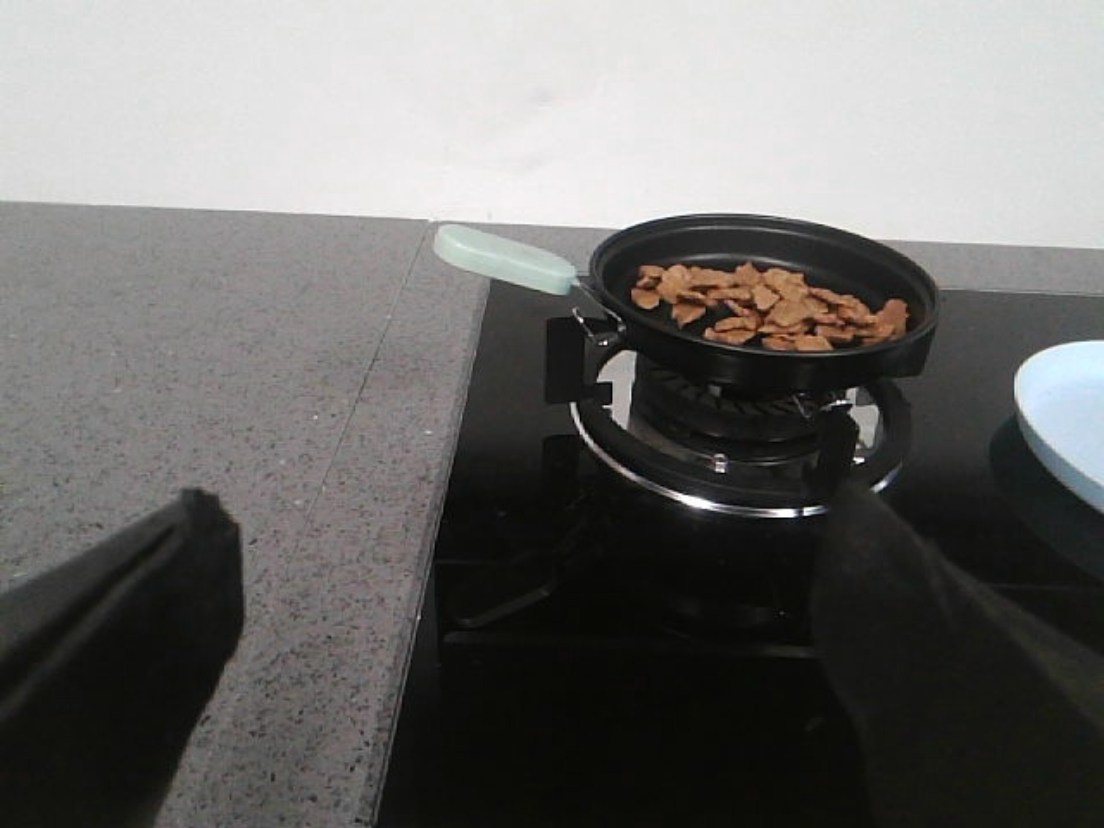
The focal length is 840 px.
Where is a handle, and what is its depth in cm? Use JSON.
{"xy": [476, 250], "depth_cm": 35.5}
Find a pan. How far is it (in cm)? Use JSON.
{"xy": [837, 259], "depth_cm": 47.2}
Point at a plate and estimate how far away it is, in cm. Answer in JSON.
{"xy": [1060, 383], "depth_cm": 46.6}
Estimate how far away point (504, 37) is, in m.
0.618
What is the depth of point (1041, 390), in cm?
46.1
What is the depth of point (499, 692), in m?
0.308
